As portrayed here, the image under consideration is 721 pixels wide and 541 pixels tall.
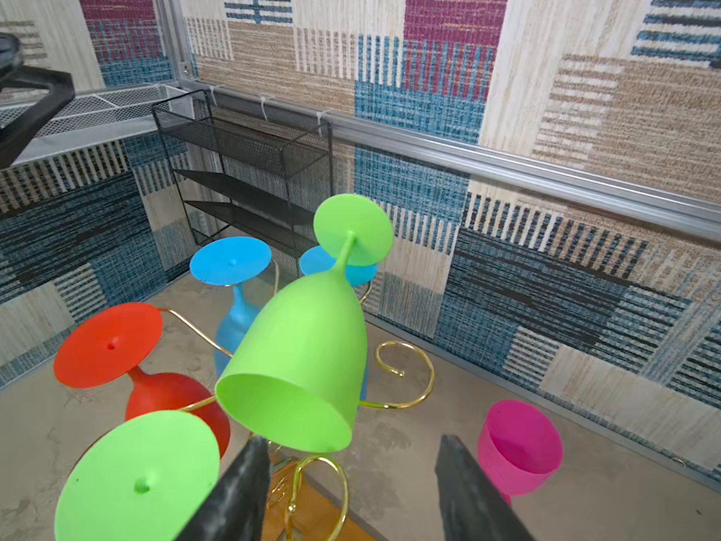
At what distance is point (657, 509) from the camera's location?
51.4 cm

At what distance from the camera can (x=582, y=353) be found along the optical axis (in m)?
0.593

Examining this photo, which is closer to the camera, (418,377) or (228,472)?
(228,472)

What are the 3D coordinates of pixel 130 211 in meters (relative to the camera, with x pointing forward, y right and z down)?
(0.758, -0.512, -0.123)

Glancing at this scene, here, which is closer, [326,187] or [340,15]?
[340,15]

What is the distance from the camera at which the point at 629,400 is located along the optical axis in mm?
587

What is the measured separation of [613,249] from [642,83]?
203mm

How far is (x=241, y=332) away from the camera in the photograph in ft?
1.215

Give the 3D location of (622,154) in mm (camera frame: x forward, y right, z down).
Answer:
(434, 323, -135)

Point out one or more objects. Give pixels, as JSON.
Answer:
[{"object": "pink glass", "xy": [520, 447]}]

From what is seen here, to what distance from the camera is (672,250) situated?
46.0 centimetres

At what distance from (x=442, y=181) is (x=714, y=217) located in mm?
326

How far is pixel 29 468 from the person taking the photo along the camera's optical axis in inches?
19.90

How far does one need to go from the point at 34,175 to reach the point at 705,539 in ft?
3.808

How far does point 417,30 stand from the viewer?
0.478 meters

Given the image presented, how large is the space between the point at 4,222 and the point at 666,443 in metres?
1.161

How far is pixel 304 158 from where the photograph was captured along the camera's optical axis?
1.897ft
